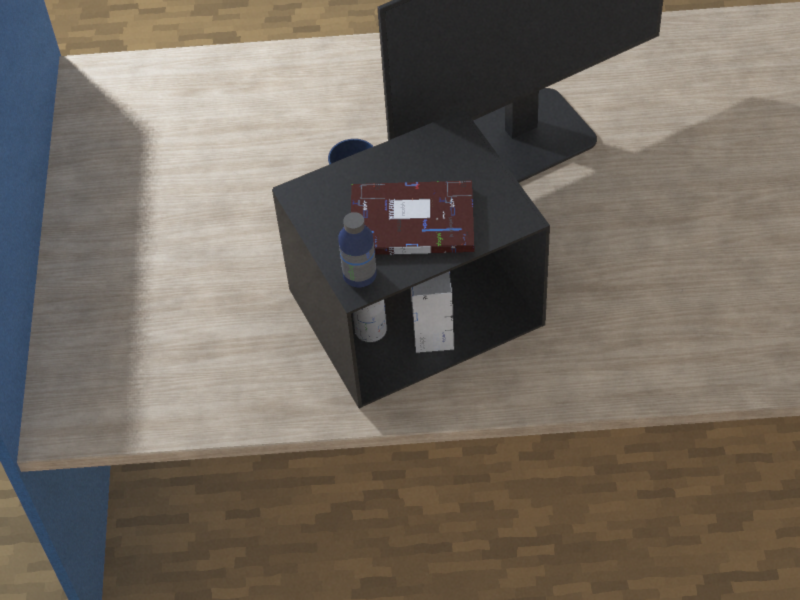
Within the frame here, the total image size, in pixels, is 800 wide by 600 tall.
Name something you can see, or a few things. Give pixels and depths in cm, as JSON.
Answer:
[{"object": "monitor", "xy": [504, 67], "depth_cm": 269.8}]

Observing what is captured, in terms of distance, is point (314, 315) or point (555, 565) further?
point (555, 565)

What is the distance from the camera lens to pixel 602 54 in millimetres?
2814

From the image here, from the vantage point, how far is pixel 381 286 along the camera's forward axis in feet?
7.769

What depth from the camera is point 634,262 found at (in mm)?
2705

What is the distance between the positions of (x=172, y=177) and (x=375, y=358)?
0.561m

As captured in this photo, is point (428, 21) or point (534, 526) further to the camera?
point (534, 526)

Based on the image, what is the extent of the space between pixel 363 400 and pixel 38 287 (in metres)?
0.625

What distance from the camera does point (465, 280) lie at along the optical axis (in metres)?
2.691

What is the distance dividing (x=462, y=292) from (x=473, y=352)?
0.412 ft

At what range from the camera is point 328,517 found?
3.185 metres

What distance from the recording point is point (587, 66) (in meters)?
2.818

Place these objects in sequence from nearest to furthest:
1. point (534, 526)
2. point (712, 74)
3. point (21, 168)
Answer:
point (21, 168)
point (712, 74)
point (534, 526)

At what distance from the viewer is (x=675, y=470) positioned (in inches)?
126.44

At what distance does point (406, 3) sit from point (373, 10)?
1.626 meters

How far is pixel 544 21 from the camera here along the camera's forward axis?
8.743 feet

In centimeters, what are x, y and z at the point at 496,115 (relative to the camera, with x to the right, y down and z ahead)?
(17.9, -34.2, 291.1)

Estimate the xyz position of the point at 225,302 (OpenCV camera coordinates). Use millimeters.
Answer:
(-299, 4, 2696)
